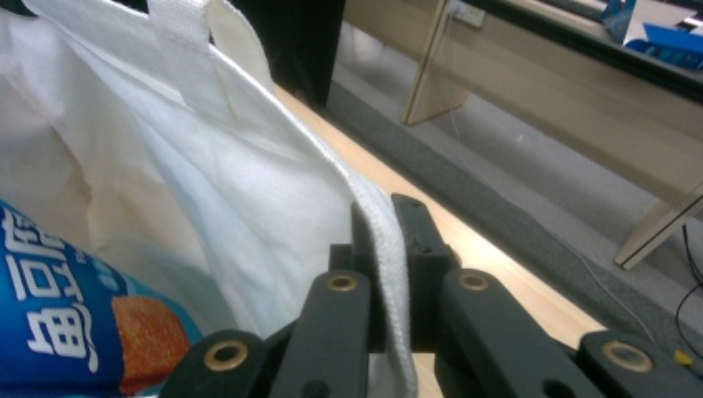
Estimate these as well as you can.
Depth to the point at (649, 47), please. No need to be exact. Looks like 42 in.
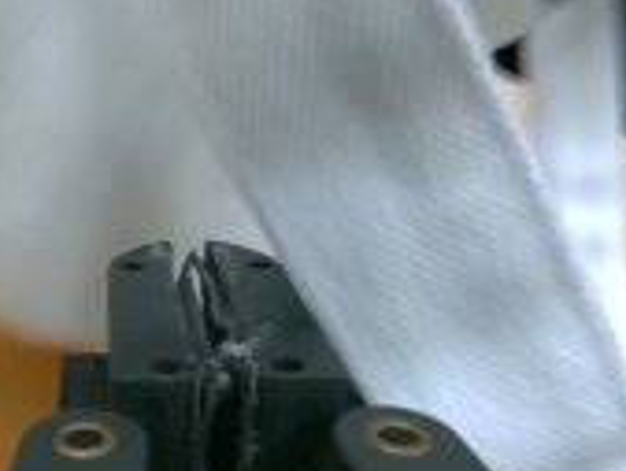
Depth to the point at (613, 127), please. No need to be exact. Looks like 10 in.
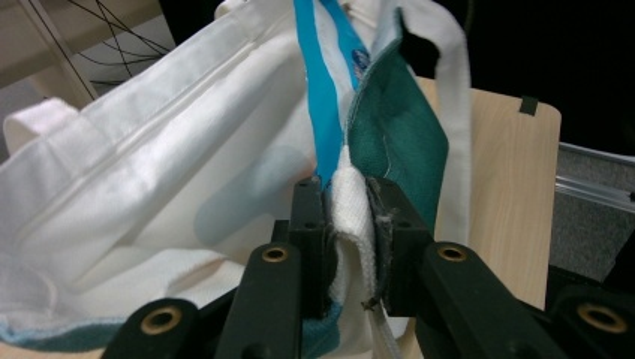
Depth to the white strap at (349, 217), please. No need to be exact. Looks like 3 in.
